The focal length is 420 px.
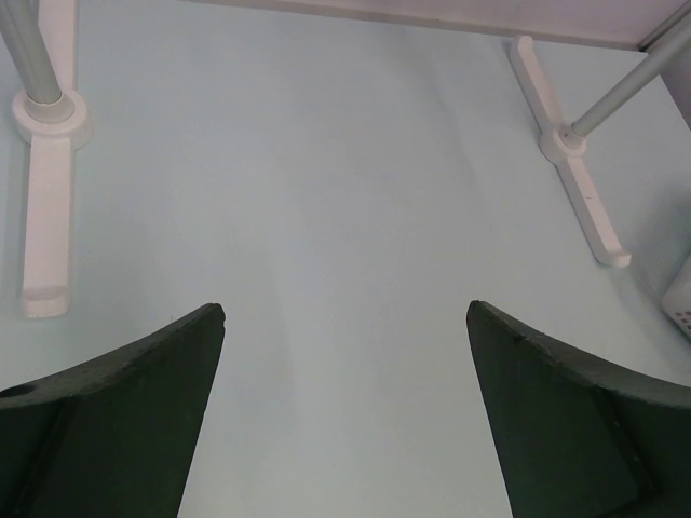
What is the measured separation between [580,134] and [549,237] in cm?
15.1

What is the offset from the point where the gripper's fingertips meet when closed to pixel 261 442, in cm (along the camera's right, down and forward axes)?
(-7.1, 13.2, 19.8)

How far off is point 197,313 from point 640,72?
1.803 feet

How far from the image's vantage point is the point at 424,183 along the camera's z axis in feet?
1.640

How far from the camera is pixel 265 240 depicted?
412 mm

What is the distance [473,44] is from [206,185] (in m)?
0.460

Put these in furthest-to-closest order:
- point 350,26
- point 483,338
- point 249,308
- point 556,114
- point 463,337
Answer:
point 556,114 > point 350,26 > point 463,337 > point 249,308 > point 483,338

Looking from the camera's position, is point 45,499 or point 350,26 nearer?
point 45,499

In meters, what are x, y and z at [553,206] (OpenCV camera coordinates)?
(0.270, -0.074, 0.554)

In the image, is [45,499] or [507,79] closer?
[45,499]

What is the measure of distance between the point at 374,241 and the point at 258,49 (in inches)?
10.59

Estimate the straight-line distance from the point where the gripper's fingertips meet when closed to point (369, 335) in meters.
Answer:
0.267

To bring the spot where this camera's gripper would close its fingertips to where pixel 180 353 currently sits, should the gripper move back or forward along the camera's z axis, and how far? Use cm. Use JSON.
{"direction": "back", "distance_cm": 3.9}

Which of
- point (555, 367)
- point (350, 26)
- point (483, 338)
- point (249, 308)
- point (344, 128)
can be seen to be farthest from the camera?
point (350, 26)

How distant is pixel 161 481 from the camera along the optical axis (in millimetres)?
100

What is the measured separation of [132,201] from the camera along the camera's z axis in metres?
0.385

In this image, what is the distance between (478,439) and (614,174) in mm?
456

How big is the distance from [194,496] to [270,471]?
0.194 feet

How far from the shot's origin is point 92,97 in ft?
1.343

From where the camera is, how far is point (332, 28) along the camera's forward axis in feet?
1.785

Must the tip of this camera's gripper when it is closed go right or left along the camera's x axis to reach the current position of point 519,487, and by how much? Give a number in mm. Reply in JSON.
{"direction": "right", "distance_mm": 45}

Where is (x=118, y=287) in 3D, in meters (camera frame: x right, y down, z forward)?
(-0.196, 0.021, 0.356)

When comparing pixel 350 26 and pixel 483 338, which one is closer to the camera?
pixel 483 338

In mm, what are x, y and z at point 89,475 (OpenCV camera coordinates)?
(-45, 37, 73)

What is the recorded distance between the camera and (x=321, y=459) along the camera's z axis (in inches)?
14.05

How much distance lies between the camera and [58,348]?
327 mm

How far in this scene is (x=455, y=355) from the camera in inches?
16.96
